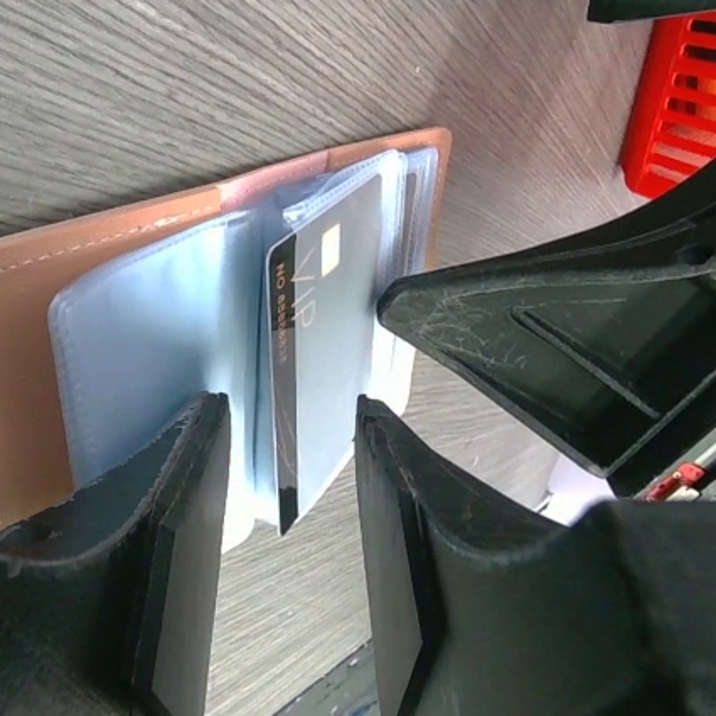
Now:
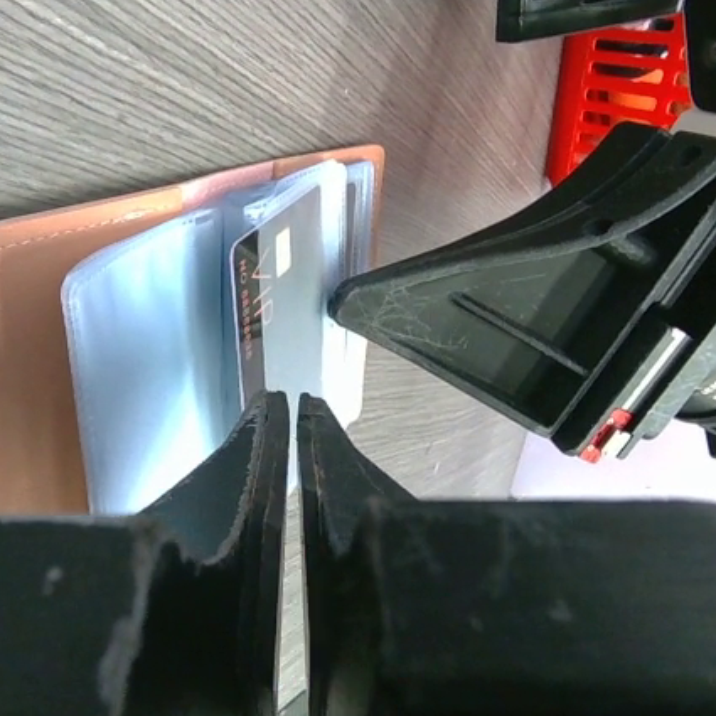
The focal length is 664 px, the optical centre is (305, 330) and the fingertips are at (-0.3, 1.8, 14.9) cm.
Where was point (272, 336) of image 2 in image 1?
[312, 338]
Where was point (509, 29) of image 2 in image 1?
[603, 8]
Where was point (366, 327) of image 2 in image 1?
[412, 334]
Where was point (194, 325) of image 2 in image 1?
[226, 329]
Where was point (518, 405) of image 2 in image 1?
[572, 437]
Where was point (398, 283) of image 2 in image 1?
[452, 292]
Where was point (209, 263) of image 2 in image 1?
[244, 267]
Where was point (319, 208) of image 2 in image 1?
[376, 199]
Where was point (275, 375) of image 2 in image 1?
[312, 377]
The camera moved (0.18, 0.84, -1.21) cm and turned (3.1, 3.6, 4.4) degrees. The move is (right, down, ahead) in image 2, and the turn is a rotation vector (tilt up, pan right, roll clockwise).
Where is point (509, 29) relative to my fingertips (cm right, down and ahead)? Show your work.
Same point in image 1: (603, 8)
Lens distortion: small
With the camera's turn undone = (603, 8) rotated by (-3.1, -3.6, -4.4) degrees = (525, 39)
Shift in x = 525 − 509 = 16 px
Pixels from centre = 525 − 305 = 220 px
Depth = (focal length × move right − pixels from centre × move ahead) ÷ shift = (664 × 0.18 − 220 × (-1.21)) ÷ 16 = (119.52 − (-266.2)) ÷ 16 = 385.72 ÷ 16 = 24.1 cm
Right of the camera = (x − centre x) × depth ÷ focal length = (509 − 305) × 24.1 ÷ 664 = 7.4 cm
Down from the camera = (y − centre y) × depth ÷ focal length = (29 − 330) × 24.1 ÷ 664 = -10.9 cm
From the fingertips = (right, down, depth) − fingertips = (7.4, -10.9, 24.1) − (-0.3, 1.8, 14.9) = (7.7, -12.7, 9.2) cm
Would closing now pinch that exact spot? no
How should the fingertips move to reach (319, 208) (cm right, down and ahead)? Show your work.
Same point in image 1: (376, 199)
Lens distortion: small
With the camera's turn undone = (376, 199) rotated by (-3.1, -3.6, -4.4) degrees = (325, 233)
Shift in y = 233 − 208 = 25 px
Pixels from centre = 233 − 330 = -97 px
Depth = (focal length × move down − pixels from centre × move ahead) ÷ shift = (664 × 0.84 − (-97) × (-1.21)) ÷ 25 = (557.76 − 117.37) ÷ 25 = 440.39 ÷ 25 = 17.6 cm
Right of the camera = (x − centre x) × depth ÷ focal length = (319 − 305) × 17.6 ÷ 664 = 0.4 cm
Down from the camera = (y − centre y) × depth ÷ focal length = (208 − 330) × 17.6 ÷ 664 = -3.2 cm
From the fingertips = (right, down, depth) − fingertips = (0.4, -3.2, 17.6) − (-0.3, 1.8, 14.9) = (0.7, -5.0, 2.7) cm
Would closing now pinch that exact spot? no
